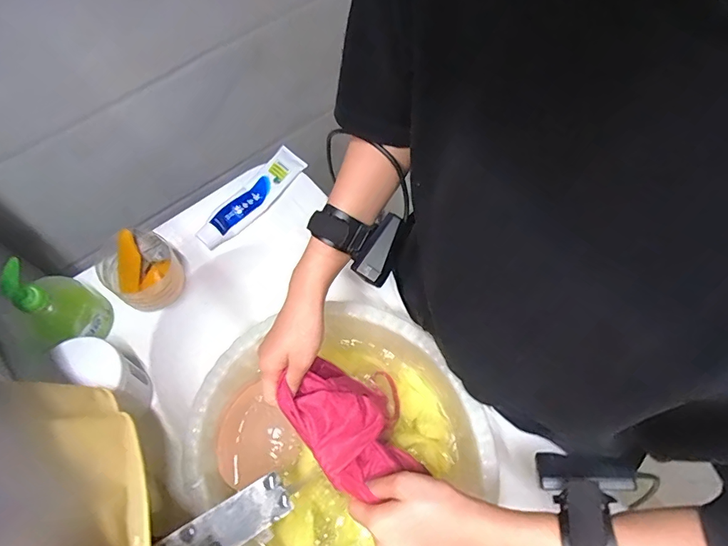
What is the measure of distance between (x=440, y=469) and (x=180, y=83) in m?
0.79

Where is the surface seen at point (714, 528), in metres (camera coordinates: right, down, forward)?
(0.225, 0.164, 0.284)

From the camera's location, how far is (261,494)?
400 mm

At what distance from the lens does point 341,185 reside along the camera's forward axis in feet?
1.43

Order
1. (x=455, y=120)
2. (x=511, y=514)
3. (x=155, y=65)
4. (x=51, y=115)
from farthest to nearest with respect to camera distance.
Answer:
(x=155, y=65) → (x=51, y=115) → (x=511, y=514) → (x=455, y=120)

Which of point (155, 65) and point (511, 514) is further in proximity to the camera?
point (155, 65)

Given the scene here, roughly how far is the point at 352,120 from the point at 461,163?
5.49 inches

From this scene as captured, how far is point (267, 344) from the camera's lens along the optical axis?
448mm

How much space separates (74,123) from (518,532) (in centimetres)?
85.5

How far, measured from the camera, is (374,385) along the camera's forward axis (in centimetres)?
60.7

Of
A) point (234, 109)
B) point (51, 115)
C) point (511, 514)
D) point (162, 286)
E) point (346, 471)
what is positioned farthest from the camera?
point (234, 109)

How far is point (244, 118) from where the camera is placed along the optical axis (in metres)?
0.99

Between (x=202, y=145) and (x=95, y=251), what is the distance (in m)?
0.33

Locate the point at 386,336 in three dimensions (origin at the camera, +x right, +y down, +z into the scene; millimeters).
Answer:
(32, 89, 620)

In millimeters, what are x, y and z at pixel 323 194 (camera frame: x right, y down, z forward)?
(-66, -129, 725)

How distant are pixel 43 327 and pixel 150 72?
1.619 ft

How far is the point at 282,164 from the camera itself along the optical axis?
0.69 metres

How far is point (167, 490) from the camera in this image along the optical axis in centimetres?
52.7

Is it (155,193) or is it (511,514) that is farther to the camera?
(155,193)

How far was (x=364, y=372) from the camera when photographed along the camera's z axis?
2.042 ft

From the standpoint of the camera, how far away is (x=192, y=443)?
527 mm

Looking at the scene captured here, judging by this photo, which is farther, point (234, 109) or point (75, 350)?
point (234, 109)

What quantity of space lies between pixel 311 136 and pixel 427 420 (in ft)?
2.71
